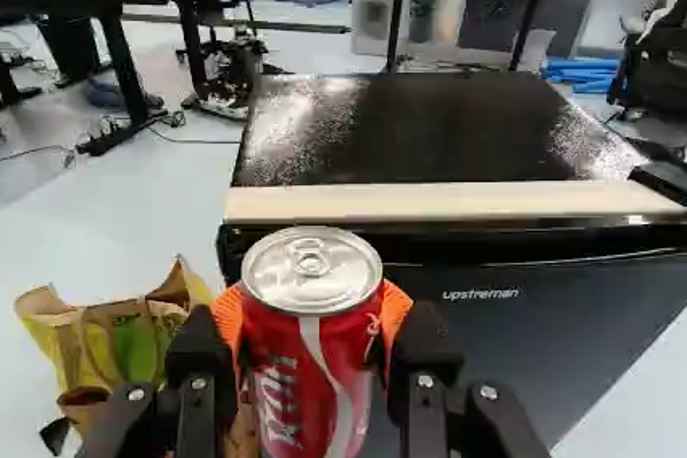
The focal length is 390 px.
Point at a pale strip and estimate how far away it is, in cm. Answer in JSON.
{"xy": [455, 202], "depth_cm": 36.2}
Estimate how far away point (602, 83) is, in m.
2.66
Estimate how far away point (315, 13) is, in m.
4.55
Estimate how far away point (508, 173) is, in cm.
40.3
